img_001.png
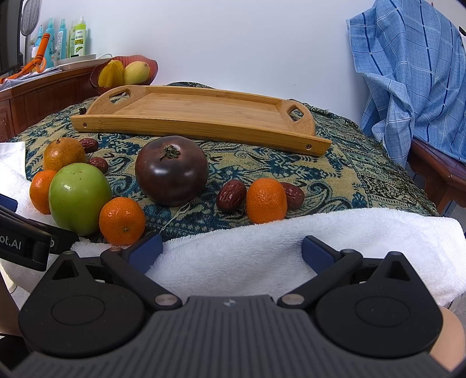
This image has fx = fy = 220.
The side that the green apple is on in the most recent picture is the left.
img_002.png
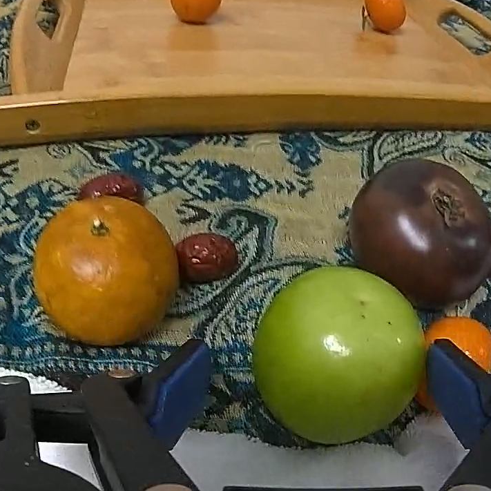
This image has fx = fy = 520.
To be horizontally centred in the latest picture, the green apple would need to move left.
